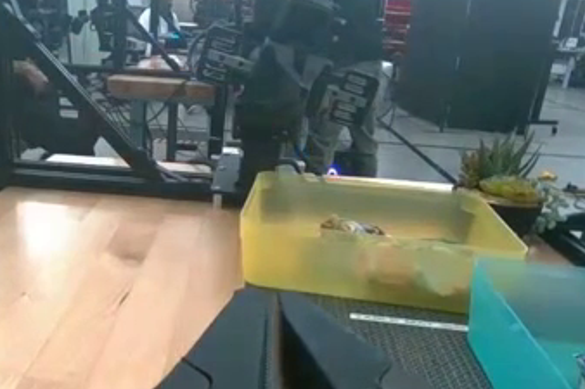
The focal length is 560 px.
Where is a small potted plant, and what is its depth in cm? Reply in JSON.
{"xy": [525, 201], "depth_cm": 64.0}
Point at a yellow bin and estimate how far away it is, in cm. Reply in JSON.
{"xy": [407, 267], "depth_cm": 49.7}
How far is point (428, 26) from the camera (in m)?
4.65
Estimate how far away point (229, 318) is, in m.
0.09
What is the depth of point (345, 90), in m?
0.60
